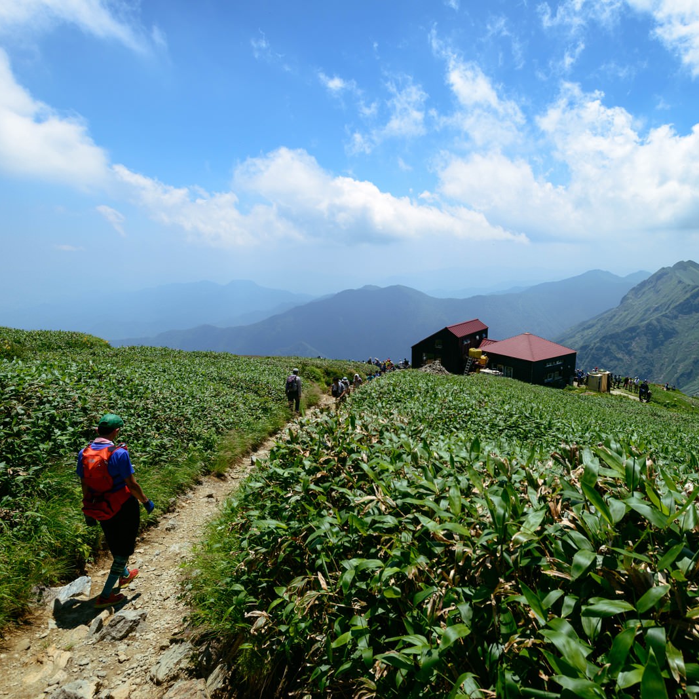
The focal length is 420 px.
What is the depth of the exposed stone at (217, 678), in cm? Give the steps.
Edge pixels: (227, 668), (206, 693)
Real span ~ 35.6 cm
Apparent span = sqrt((227 - 206)**2 + (693 - 668)**2) = 33 px
Distance = focal length * real span / apparent span = 420 * 35.6 / 33 = 453.1 cm
